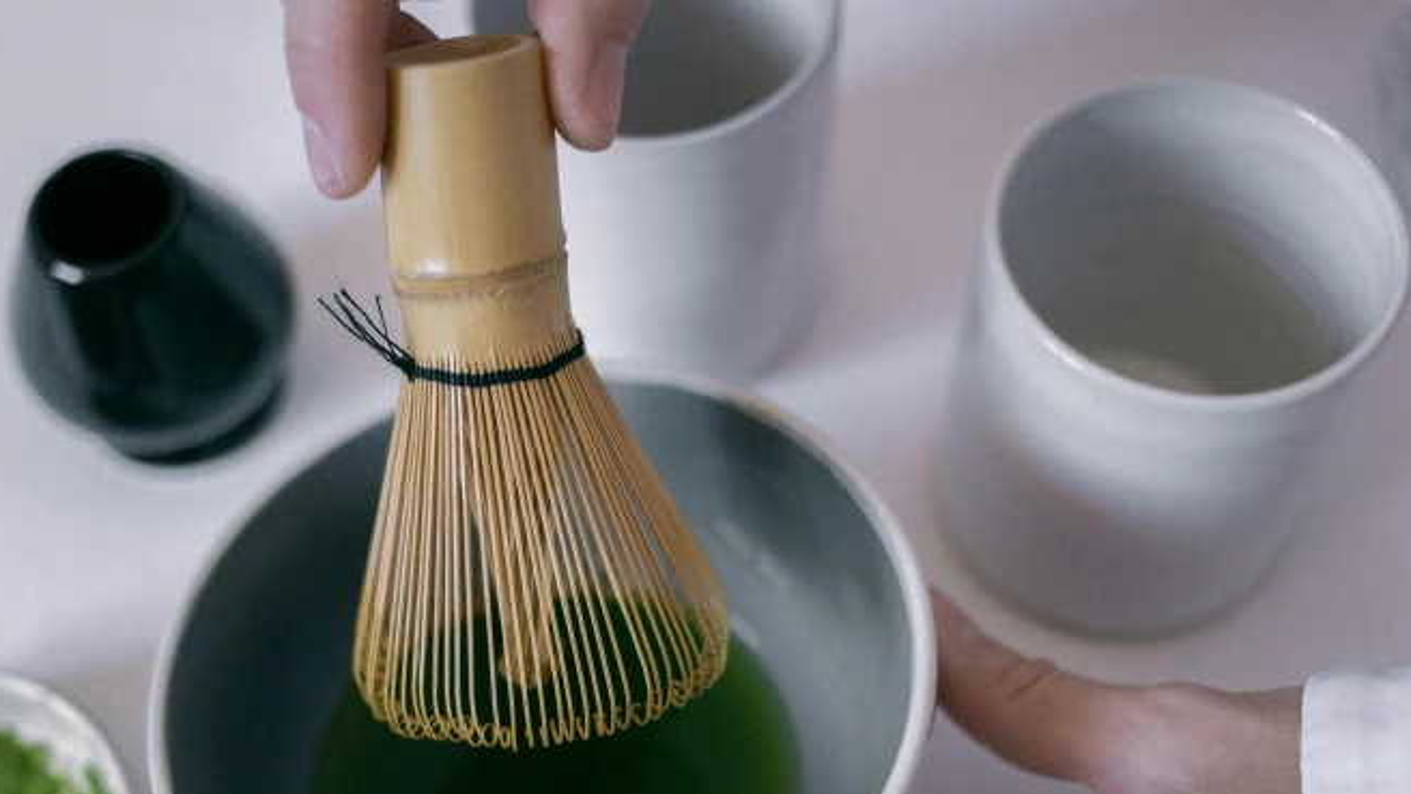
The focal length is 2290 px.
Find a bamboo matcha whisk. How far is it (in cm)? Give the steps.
Position in the image: (508, 444)
Endpoints: (444, 44), (560, 741)
Size in the image = sqrt((560 - 444)**2 + (741 - 44)**2) = 707 px
True size ~ 10.6 cm
Distance from the camera = focal length * true size / size in the image = 2290 * 10.6 / 707 = 34.3 cm
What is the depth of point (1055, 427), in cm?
37.0
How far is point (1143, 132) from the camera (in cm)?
39.2
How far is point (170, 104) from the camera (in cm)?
48.8
